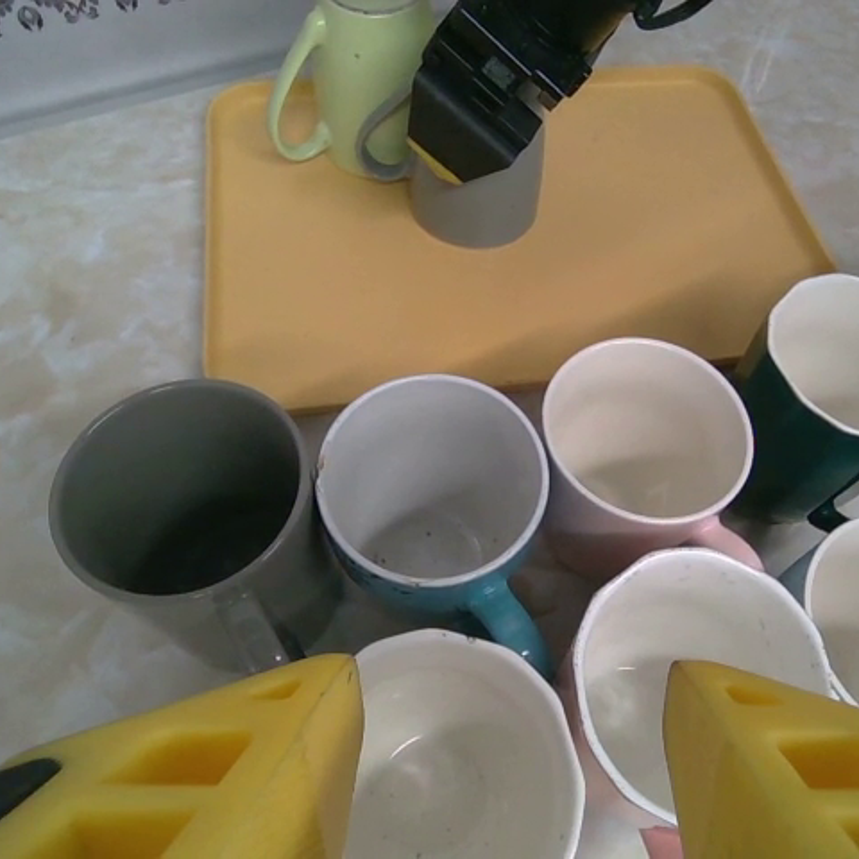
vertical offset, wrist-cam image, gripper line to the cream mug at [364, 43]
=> 0.097 m up
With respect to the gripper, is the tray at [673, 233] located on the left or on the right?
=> right
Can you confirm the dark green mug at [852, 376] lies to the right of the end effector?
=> yes
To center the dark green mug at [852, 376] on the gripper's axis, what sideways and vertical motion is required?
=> 0.157 m right, 0.047 m down
